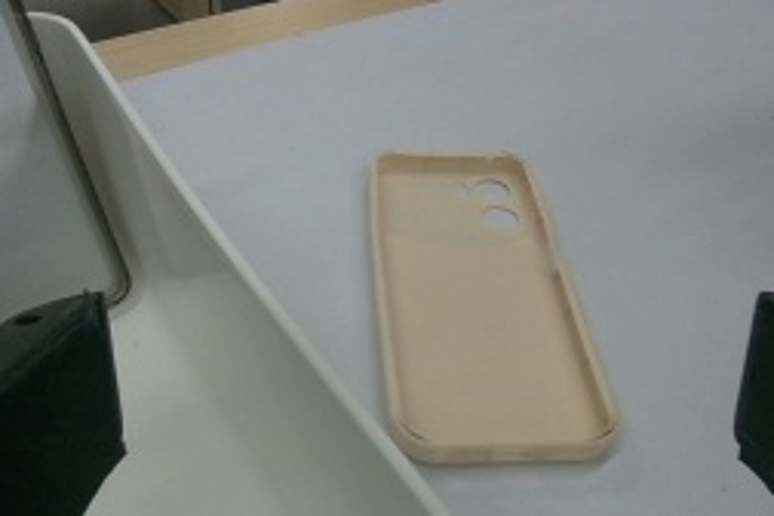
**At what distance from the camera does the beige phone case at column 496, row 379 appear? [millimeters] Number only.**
254

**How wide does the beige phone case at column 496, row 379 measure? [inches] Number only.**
3.4

